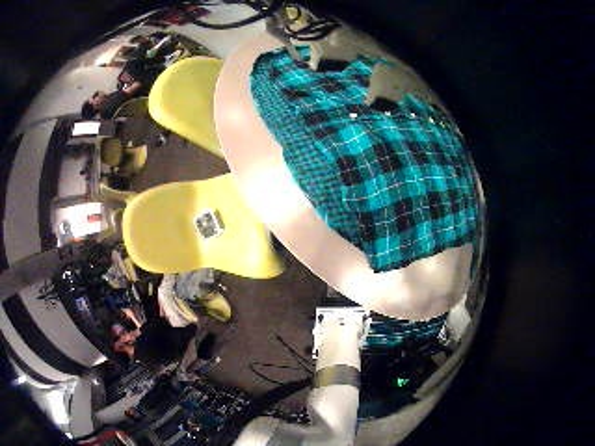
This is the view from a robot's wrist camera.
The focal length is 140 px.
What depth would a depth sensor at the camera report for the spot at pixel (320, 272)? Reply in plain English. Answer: Roughly 0.216 m.
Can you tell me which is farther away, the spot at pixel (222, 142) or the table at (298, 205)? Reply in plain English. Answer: The spot at pixel (222, 142), it's more distant.
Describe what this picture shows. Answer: A fisheye view of a cluttered room with a checked cloth lying on a pale round table, chairs beside it and part of a white robot arm in the foreground.
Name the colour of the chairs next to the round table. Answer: Yellow
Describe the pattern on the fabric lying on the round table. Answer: It has a plaid pattern of dark checks crossed by thin pale lines.
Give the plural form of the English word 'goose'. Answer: Geese
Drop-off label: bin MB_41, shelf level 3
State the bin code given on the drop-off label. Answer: MB_41
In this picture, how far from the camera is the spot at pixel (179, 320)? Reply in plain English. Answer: 1.031 m.
